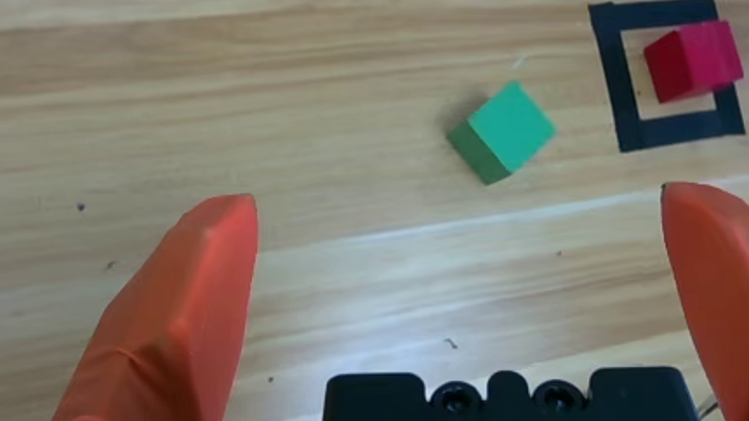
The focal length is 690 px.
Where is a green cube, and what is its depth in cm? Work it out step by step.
Position in the image: (508, 127)
Opposite edges: (469, 162), (537, 106)
Span in pixels = √((537 − 469)² + (162 − 106)²) = 88 px
Real span ≈ 5.2 cm
Distance from the camera = focal length × real span / span in pixels = 690 × 5.2 / 88 = 40.8 cm
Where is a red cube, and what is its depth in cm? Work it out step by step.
Position in the image: (692, 61)
Opposite edges: (684, 26), (703, 93)
Span in pixels = √((703 − 684)² + (93 − 26)²) = 70 px
Real span ≈ 4.4 cm
Distance from the camera = focal length × real span / span in pixels = 690 × 4.4 / 70 = 43.4 cm
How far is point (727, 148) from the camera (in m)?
0.469
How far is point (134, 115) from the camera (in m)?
0.377
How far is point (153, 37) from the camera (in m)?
0.387
